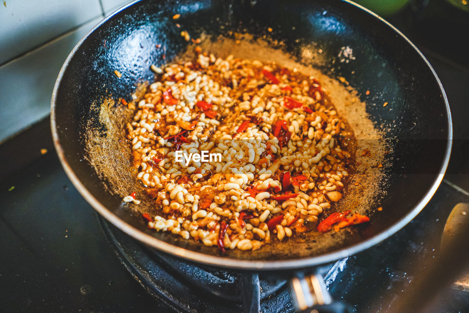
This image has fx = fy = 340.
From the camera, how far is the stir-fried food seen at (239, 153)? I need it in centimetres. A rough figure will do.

Somewhere near 30 cm.

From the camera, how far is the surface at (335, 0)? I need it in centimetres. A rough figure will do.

Somewhere near 33 cm.

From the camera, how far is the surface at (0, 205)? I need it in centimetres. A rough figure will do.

Somewhere near 29 cm.

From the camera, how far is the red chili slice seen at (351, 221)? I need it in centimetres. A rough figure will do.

Somewhere near 24 cm.

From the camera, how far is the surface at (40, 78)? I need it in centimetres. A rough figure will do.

Somewhere near 33 cm.

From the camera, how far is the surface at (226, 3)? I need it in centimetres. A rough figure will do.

Somewhere near 36 cm.

